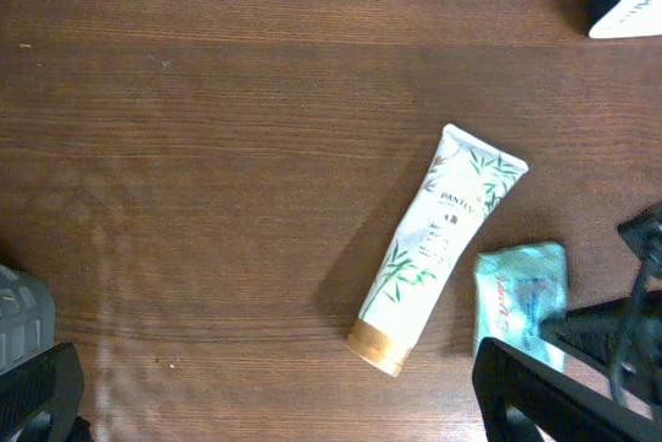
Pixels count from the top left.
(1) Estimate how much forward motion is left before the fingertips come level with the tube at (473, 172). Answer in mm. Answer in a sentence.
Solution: Along the tool axis, the tube at (473, 172) sits beyond the tool tip by 249 mm.
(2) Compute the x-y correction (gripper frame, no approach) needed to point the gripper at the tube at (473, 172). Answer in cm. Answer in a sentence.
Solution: To line the gripper up with the tube at (473, 172) in its own frame, it should move 16.3 cm to the right and 3.7 cm down.
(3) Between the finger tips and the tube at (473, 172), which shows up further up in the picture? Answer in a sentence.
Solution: In the picture, the tube at (473, 172) appears further up.
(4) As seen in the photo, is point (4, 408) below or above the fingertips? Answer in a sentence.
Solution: Point (4, 408) appears below the fingertips in the photo.
